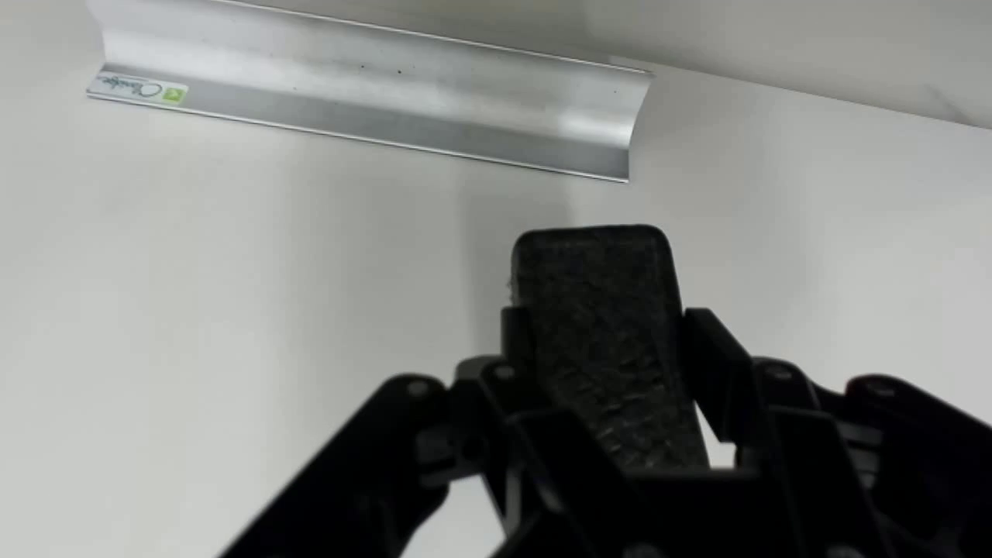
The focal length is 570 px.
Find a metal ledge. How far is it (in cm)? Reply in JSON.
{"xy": [225, 59], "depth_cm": 31.9}
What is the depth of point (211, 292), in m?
0.270
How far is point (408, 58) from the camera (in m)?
0.310
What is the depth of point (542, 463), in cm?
8.9
